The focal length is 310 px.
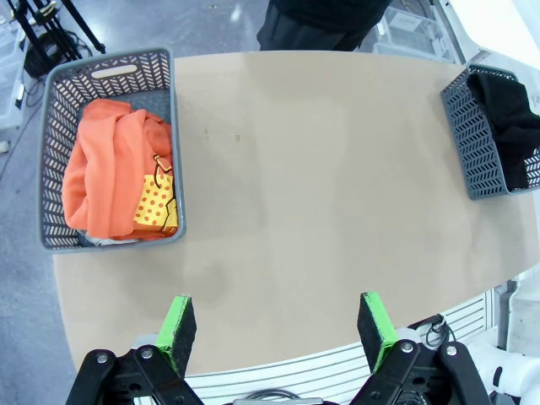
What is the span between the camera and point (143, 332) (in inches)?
18.34

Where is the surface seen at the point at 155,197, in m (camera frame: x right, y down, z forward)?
(-0.151, -0.009, 0.386)

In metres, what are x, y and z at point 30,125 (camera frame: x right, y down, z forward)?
(-1.344, -0.440, 1.298)

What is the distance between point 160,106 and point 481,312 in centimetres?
101.7

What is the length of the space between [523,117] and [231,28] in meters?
1.576

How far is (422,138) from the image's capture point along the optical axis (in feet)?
1.986

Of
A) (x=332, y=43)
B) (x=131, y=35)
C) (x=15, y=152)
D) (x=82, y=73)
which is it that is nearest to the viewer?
(x=82, y=73)

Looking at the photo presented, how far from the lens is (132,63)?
0.431 m

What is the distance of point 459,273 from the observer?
574 mm

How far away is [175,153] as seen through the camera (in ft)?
1.284

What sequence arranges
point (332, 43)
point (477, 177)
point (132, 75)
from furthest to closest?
1. point (332, 43)
2. point (477, 177)
3. point (132, 75)

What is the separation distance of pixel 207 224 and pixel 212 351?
0.224 metres

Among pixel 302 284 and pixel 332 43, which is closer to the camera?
pixel 302 284

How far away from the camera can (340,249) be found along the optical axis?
540 mm

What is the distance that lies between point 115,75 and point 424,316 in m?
0.755

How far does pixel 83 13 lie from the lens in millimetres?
1444

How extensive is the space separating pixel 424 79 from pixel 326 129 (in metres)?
0.319

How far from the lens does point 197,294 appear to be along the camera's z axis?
1.610ft

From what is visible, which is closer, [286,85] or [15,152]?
[286,85]

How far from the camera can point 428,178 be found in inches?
23.34

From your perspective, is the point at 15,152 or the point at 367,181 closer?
the point at 367,181

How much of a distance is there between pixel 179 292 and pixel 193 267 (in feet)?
0.167

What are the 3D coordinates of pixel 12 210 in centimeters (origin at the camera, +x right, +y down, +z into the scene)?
(-138.2, 3.8, 121.6)
